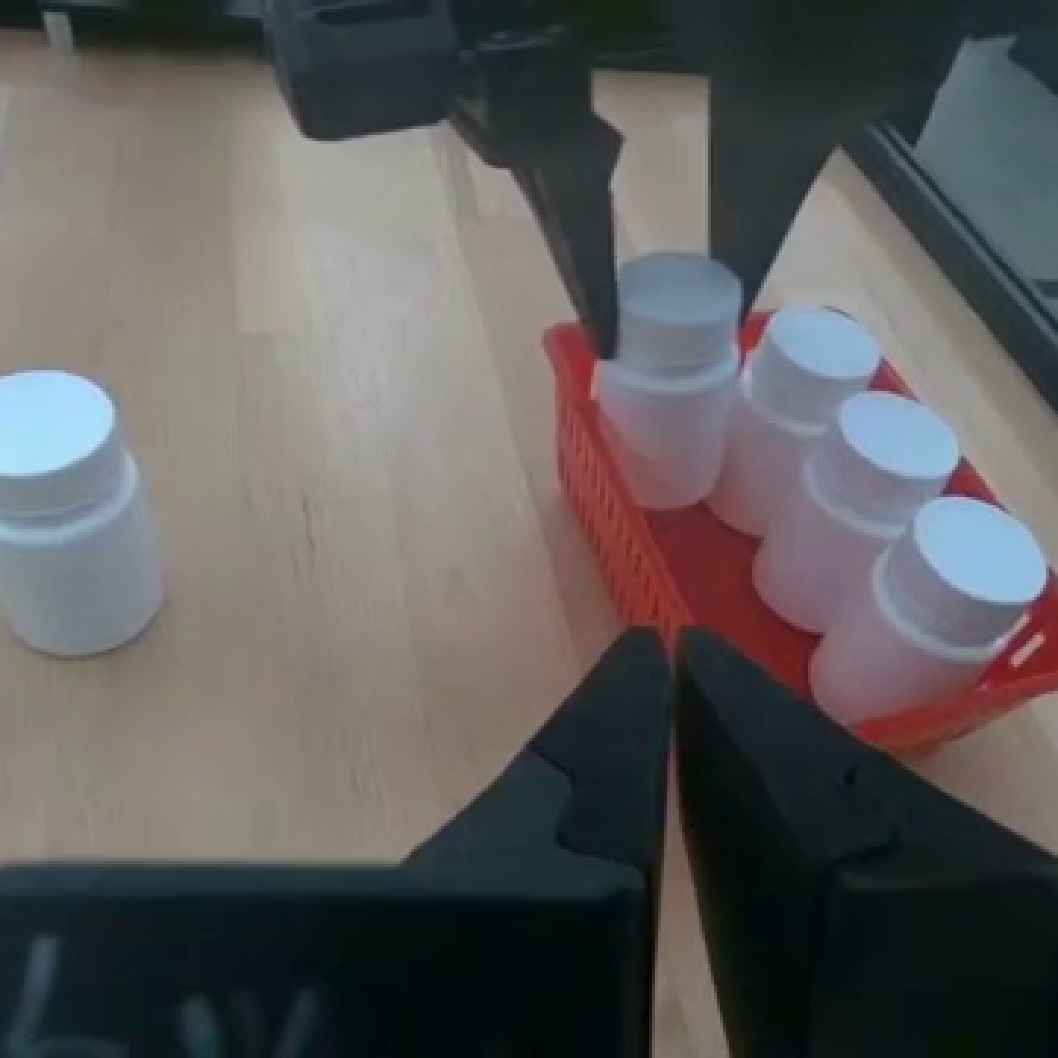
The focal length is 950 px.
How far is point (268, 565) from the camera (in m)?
0.288
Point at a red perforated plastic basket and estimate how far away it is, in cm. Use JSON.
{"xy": [656, 574], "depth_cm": 25.0}
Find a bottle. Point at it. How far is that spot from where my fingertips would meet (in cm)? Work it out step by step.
Where the fingertips would meet: at (667, 690), depth ≈ 10.9 cm
Bottle: at (51, 495), depth ≈ 21.5 cm
Ahead = object depth − fingertip depth = 21.5 − 10.9 = 10.6 cm
Right of the fingertips ≈ -13.0 cm
Down from the fingertips ≈ -2.6 cm
Distance = √(ahead² + right² + down²) = √(10.6² + (-13.0)² + (-2.6)²) = 17.0 cm
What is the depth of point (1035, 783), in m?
0.283
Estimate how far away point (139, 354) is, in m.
0.340
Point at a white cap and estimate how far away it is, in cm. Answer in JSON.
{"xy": [30, 427], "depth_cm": 21.7}
